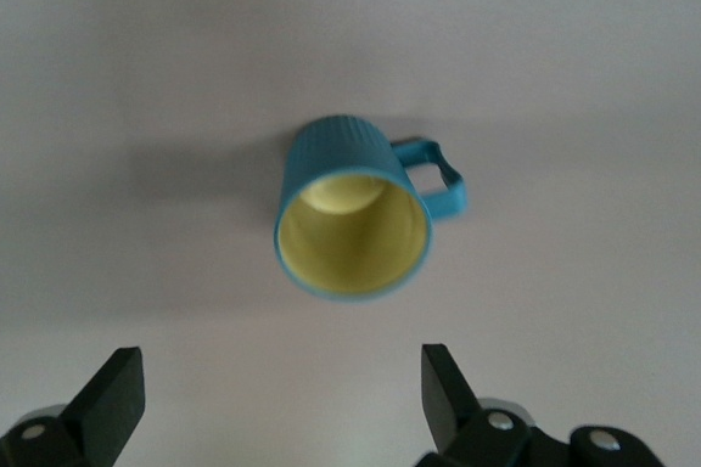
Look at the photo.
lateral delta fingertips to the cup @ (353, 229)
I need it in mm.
right: 39 millimetres
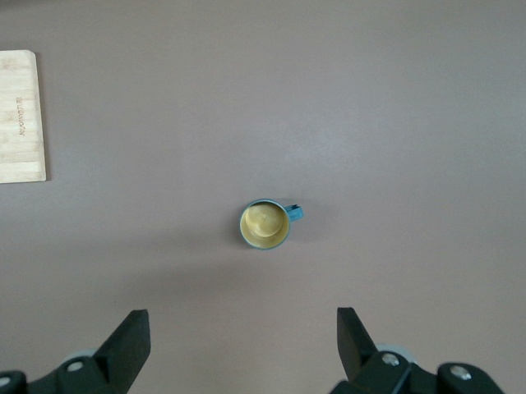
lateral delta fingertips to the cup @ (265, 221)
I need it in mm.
right: 16 millimetres
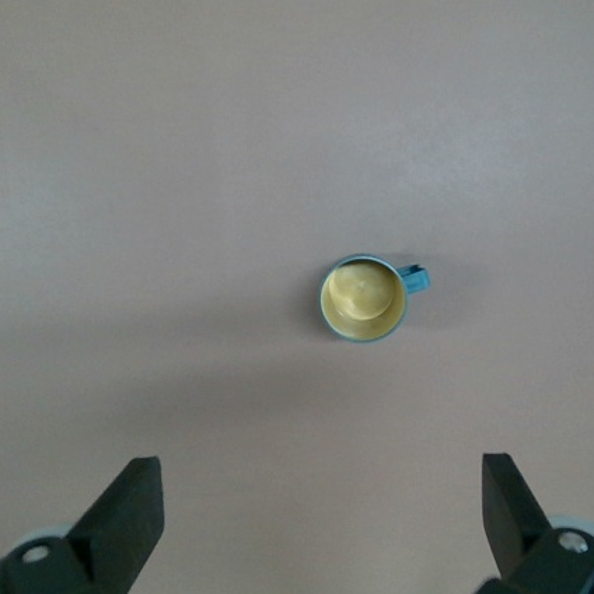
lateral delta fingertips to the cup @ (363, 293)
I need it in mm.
right: 19 millimetres
